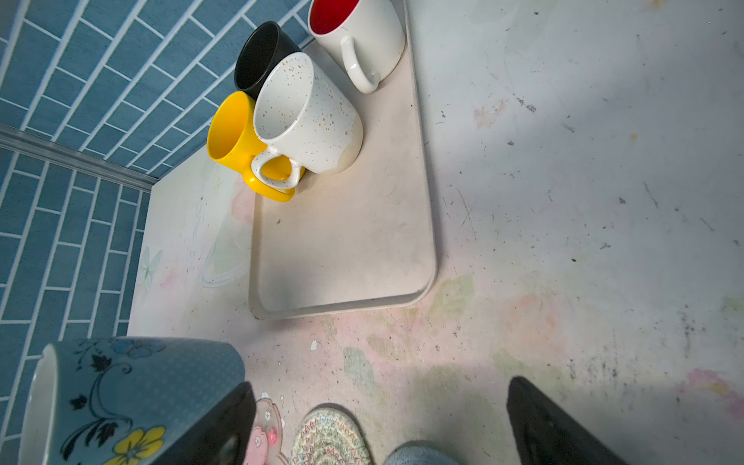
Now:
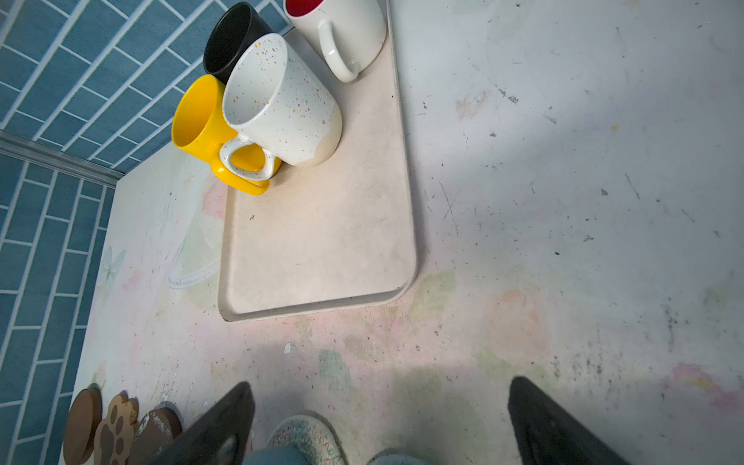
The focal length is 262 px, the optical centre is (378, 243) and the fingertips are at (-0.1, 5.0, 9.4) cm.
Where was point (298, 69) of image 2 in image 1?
[324, 85]
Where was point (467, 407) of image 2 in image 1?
[485, 404]
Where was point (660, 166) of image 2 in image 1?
[679, 175]
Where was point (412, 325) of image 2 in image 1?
[432, 326]
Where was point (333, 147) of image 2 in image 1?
[354, 155]
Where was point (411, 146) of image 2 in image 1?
[430, 154]
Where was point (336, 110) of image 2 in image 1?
[357, 120]
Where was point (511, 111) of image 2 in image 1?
[529, 120]
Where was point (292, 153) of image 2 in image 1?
[317, 163]
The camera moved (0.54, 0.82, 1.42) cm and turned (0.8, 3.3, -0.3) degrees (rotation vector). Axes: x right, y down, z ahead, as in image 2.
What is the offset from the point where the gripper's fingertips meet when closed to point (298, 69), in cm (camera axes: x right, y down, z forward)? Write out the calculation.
In image 1: (324, 85)
Lens distortion: small
Without the rotation = (324, 85) rotated by (-0.8, -3.3, 0.3) degrees = (309, 88)
Disparity in y = 88 - 69 = 19 px
Pixels from centre = 88 - 243 = -155 px
Depth = (focal length × move down - pixels from centre × move ahead) / disparity = (262 × 0.82 - (-155) × 1.42) / 19 = (214.84 - (-220.1)) / 19 = 434.94 / 19 = 22.9 cm
Right of the camera ≈ -7.0 cm
Down from the camera ≈ -14.3 cm
From the fingertips = (right, down, depth) - fingertips = (-7.0, -14.3, 22.9) - (-0.1, 5.0, 9.4) = (-6.9, -19.3, 13.5) cm
Is that point where the fingertips would close? no
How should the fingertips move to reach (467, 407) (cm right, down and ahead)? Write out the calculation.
In image 1: (485, 404)
Lens distortion: small
Without the rotation = (485, 404) rotated by (-0.8, -3.3, 0.3) degrees = (468, 406)
Disparity in x = 468 - 467 = 1 px, too small to triangulate
Estimated depth ≈ 19.1 cm
Right of the camera ≈ 6.5 cm
Down from the camera ≈ 11.1 cm
From the fingertips = (right, down, depth) - fingertips = (6.5, 11.1, 19.1) - (-0.1, 5.0, 9.4) = (6.6, 6.1, 9.7) cm
Is that point where the fingertips would close? no
